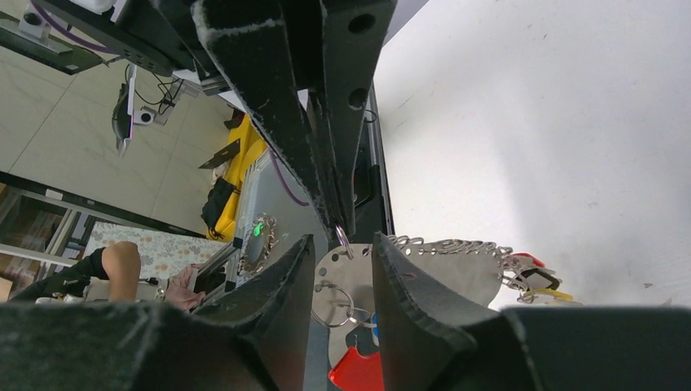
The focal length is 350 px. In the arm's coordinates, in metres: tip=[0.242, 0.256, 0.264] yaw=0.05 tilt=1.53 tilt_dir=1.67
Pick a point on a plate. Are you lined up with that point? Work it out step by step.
Plate: at (455, 273)
Going straight down, the gripper lands at: (581, 337)
Gap right in the image ~ -0.012 m
Gap up in the image ~ 0.019 m
Image right, in the arm's axes = (cos(yaw), sin(yaw)) = (cos(0.05), sin(0.05)) = (0.999, 0.050)
Image up, in the arm's axes = (-sin(yaw), cos(yaw)) = (-0.050, 0.999)
Move = gap right * image right + gap up * image up = -0.012 * (0.999, 0.050) + 0.019 * (-0.050, 0.999) = (-0.013, 0.018) m
Target = tip + move = (0.242, 0.256) + (-0.013, 0.018) = (0.229, 0.274) m
Distance to move = sqrt((-0.013)**2 + 0.018**2) = 0.022 m
Lined up (within 0.02 m)? 0.022 >= 0.02, so no
